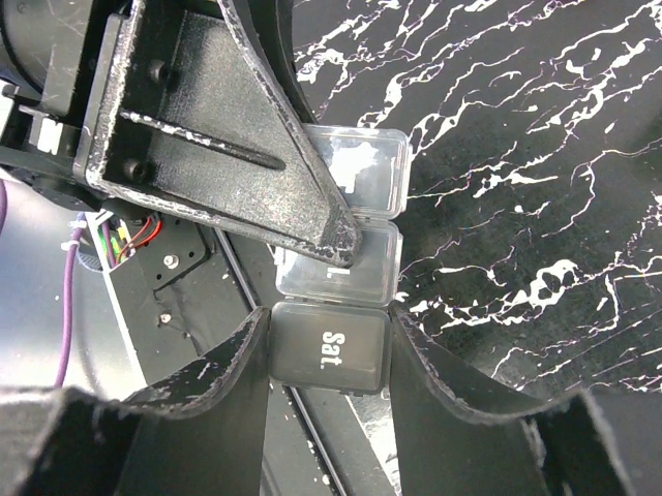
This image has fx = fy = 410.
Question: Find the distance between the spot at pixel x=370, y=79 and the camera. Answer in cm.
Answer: Approximately 38.8 cm

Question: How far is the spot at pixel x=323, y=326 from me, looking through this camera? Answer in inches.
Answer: Approximately 5.1 in

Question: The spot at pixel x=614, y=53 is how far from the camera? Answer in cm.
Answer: Approximately 32.9 cm

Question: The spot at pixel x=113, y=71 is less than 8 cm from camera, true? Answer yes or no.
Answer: No

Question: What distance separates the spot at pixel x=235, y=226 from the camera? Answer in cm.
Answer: Approximately 12.4 cm

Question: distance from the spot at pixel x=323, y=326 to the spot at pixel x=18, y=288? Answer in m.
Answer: Approximately 0.479 m

